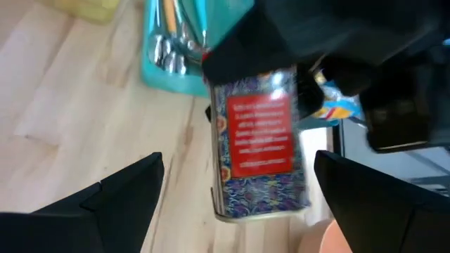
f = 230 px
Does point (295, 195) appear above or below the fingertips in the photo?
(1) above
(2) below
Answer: 2
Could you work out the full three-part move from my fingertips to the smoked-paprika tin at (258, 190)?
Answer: right 0.6 centimetres, down 1.0 centimetres, back 0.7 centimetres
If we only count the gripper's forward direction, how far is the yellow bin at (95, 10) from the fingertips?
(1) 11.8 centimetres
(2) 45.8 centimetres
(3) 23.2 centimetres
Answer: 3
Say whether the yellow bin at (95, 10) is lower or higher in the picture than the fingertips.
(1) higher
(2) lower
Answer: 1
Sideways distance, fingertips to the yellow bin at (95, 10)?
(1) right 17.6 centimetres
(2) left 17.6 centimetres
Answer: 2
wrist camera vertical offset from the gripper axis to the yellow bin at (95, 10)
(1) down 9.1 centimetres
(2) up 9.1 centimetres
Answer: 2
